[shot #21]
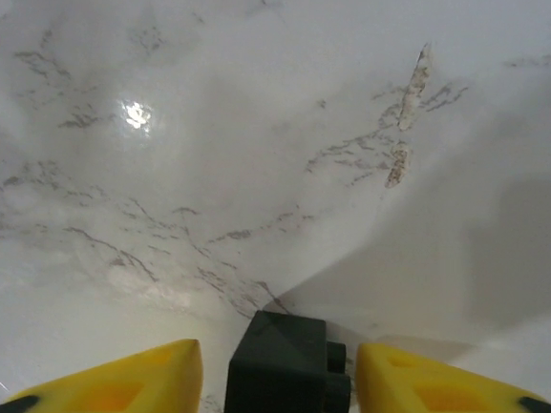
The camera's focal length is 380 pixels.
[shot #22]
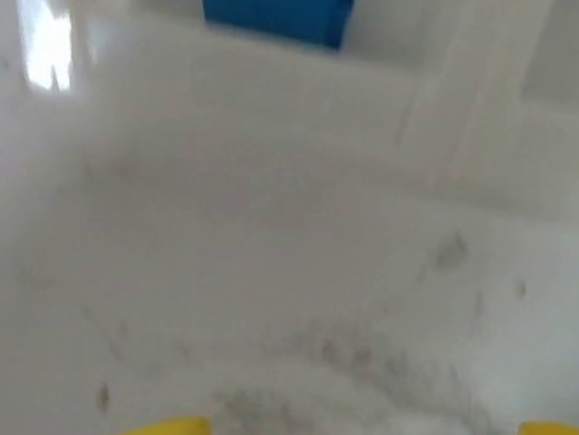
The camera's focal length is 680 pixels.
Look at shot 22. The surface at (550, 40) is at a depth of 9.4 inches.
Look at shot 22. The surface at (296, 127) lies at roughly 7.7 inches from the camera.
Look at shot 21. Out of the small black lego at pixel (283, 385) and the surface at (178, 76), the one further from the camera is the surface at (178, 76).
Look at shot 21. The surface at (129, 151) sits 4.1 inches from the camera.
